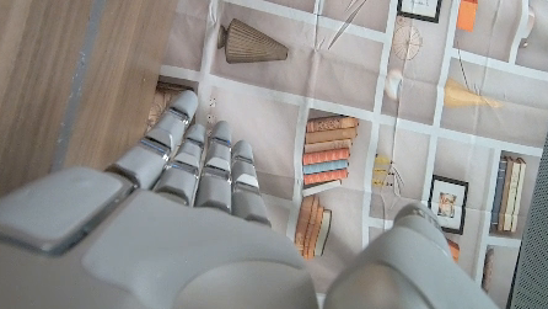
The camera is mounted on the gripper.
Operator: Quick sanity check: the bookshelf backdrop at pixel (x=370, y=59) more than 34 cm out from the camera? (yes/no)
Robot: yes
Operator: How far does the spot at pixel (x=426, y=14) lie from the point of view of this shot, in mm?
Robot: about 583 mm
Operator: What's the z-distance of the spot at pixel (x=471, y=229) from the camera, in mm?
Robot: about 654 mm
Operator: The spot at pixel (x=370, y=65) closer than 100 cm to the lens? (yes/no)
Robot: yes
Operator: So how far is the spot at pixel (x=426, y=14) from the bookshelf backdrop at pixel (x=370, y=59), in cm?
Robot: about 15.3 cm
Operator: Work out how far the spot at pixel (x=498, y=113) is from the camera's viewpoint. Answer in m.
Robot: about 0.643 m
